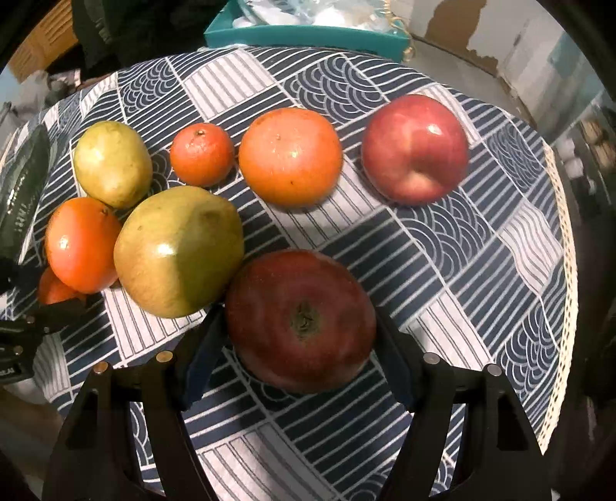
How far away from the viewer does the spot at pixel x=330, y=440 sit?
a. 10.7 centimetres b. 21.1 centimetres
a
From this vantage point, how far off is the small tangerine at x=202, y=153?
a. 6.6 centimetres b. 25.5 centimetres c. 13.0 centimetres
c
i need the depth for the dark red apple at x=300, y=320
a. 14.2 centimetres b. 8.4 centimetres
b
